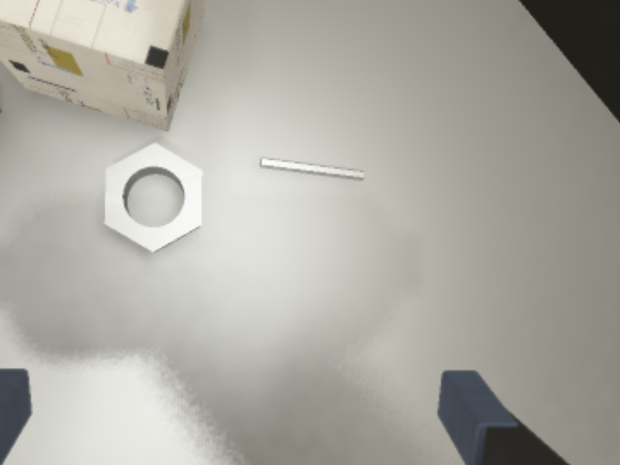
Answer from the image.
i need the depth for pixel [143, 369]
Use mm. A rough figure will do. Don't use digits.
two hundred twenty-nine millimetres

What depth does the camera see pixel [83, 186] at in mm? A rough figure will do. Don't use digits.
two hundred twenty-six millimetres

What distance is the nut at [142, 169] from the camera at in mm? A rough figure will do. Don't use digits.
two hundred fifteen millimetres

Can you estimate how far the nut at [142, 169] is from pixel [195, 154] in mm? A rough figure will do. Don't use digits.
thirty-one millimetres

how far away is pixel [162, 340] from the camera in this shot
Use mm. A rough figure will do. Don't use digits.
two hundred thirty-one millimetres

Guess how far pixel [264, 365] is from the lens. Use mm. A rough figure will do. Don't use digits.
two hundred forty-one millimetres

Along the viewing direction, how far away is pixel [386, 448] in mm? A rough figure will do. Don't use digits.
two hundred fifty-two millimetres

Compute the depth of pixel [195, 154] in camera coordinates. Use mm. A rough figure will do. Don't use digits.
two hundred thirty-eight millimetres

